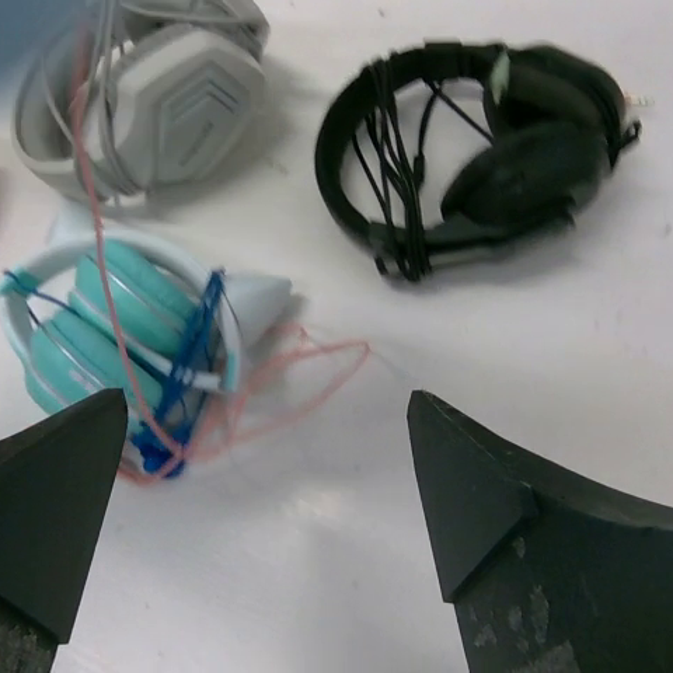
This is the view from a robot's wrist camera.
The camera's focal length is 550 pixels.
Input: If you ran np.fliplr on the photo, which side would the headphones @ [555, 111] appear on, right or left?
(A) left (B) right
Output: (A) left
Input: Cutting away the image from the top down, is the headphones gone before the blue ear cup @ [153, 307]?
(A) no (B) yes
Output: (B) yes
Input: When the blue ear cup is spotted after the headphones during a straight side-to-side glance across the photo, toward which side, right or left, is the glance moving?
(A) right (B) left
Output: (B) left
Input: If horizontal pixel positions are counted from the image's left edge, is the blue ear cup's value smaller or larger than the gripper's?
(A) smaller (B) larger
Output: (A) smaller
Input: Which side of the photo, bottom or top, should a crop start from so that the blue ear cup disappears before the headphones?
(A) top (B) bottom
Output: (B) bottom
